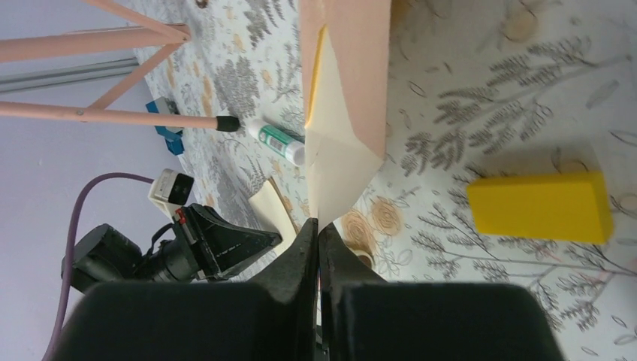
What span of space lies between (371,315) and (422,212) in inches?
6.99

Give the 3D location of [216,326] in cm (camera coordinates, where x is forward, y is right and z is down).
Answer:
(3.0, -1.0, 1.3)

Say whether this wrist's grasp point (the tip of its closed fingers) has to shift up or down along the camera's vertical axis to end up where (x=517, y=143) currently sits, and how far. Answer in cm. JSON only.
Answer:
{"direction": "up", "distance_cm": 3.6}

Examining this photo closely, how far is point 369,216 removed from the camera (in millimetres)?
244

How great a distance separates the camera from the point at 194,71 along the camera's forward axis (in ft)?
1.525

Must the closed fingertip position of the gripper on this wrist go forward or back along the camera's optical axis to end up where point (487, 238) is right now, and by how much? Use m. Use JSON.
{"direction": "forward", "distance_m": 0.019}

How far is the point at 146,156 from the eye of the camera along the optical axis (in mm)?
855

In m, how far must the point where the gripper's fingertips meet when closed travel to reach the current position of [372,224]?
0.105

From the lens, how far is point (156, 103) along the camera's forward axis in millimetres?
617

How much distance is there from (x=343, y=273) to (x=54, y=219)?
893mm

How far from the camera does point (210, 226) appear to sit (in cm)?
40.7

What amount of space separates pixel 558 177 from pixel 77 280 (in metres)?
0.444

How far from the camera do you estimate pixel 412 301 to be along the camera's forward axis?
0.032 meters

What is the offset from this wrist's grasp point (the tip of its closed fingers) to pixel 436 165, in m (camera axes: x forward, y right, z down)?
(0.030, 0.064, -0.028)

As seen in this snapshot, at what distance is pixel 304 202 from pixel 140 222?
0.663 metres

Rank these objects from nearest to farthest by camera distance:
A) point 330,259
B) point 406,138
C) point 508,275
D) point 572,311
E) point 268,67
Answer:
1. point 330,259
2. point 572,311
3. point 508,275
4. point 406,138
5. point 268,67

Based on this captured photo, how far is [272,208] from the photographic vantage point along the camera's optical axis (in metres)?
0.402

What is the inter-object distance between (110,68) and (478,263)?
988 millimetres

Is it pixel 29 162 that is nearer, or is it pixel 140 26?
pixel 140 26

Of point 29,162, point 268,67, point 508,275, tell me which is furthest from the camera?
point 29,162

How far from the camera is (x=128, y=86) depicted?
13.99 inches

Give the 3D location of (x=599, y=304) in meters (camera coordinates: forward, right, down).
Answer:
(0.135, 0.117, 0.050)

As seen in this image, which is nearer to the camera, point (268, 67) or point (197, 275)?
point (268, 67)

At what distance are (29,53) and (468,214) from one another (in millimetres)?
406

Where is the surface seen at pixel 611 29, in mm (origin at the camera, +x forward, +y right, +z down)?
(104, 94, -50)

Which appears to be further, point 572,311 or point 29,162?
point 29,162

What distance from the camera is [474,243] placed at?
0.176m
